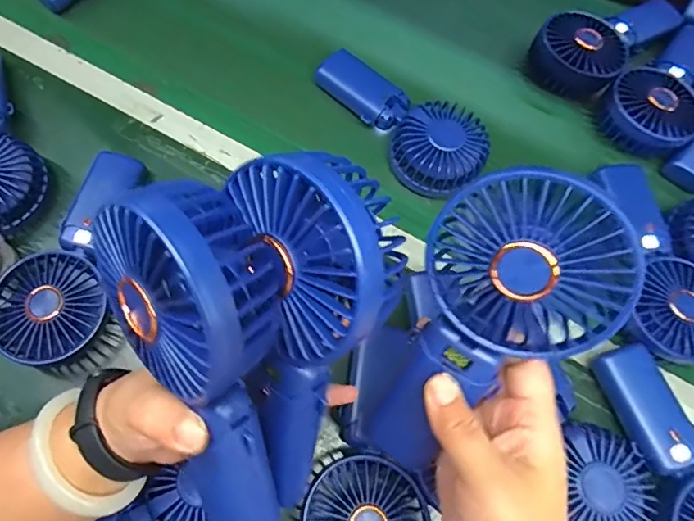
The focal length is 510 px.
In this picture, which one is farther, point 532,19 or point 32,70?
point 532,19

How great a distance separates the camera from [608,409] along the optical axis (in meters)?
0.45

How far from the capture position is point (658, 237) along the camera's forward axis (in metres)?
0.49

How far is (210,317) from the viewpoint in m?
0.18

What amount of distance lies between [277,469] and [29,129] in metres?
0.39

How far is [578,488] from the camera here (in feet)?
1.28

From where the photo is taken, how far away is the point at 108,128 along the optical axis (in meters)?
0.44

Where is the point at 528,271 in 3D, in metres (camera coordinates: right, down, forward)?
(0.080, 0.004, 0.242)

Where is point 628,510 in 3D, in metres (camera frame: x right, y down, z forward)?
(0.191, 0.171, 0.393)

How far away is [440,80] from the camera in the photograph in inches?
22.40

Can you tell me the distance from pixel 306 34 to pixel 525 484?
0.49 metres

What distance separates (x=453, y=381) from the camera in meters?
0.27

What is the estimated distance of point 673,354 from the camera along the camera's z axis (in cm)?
45.0

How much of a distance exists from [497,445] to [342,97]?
0.35 metres

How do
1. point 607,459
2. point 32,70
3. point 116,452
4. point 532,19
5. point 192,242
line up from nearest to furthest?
point 192,242 → point 116,452 → point 607,459 → point 32,70 → point 532,19

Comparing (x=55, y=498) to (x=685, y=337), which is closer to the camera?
(x=55, y=498)

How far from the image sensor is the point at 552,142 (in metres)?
0.56

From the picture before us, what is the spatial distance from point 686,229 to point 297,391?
415mm

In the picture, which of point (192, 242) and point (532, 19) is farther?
point (532, 19)

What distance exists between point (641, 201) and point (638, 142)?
6.4cm

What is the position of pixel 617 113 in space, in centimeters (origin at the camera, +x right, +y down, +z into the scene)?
(25.6, -14.3, 51.8)

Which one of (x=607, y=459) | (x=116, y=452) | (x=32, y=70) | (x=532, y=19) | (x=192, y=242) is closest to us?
(x=192, y=242)
